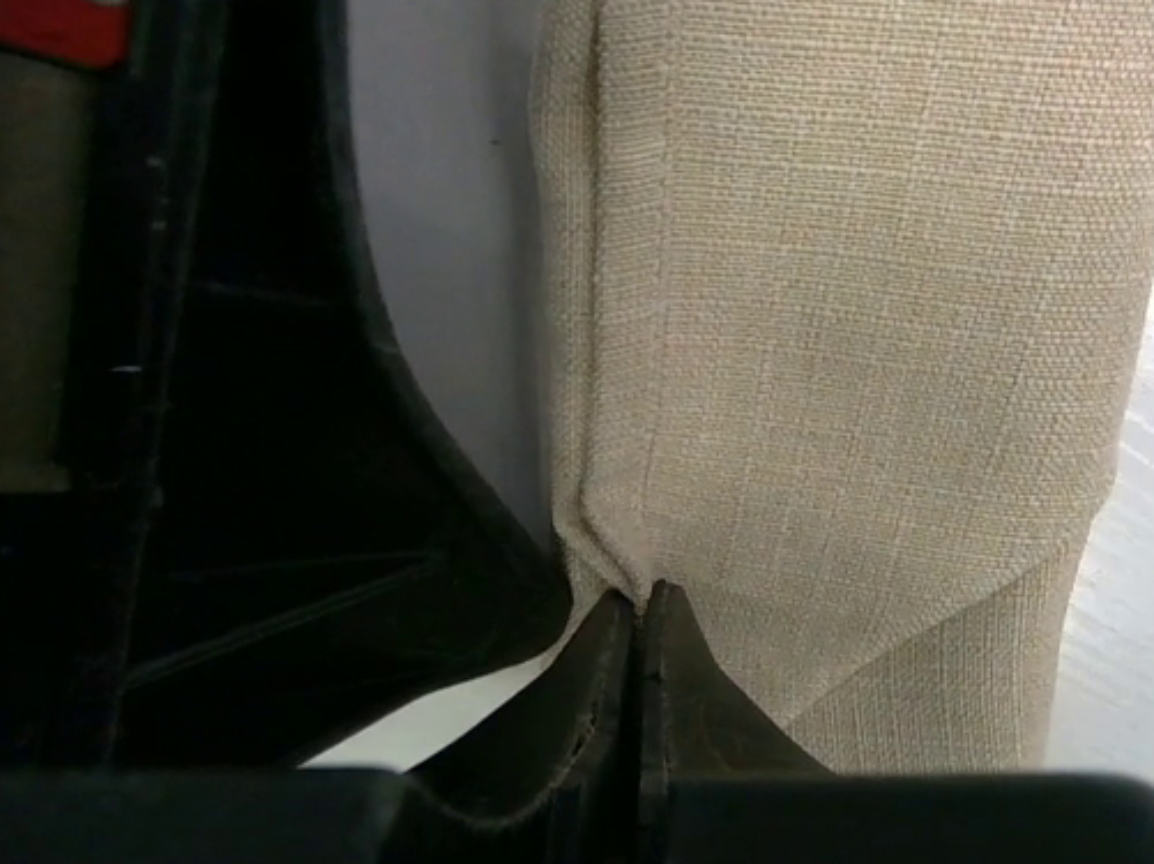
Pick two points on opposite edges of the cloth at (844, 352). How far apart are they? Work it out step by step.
Actual span ≈ 8.5 cm
Opposite edges: (551, 352), (1134, 352)
Span in the image = 1134 − 551 = 583 px
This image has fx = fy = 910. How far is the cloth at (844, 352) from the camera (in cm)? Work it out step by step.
Distance = focal length × actual span / span in the image = 910 × 8.5 / 583 = 13.3 cm
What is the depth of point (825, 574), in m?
0.14
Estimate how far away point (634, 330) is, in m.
0.14
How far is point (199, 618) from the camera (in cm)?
10.0
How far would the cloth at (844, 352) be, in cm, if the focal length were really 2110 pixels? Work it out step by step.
Distance = focal length × actual span / span in the image = 2110 × 8.5 / 583 = 30.8 cm
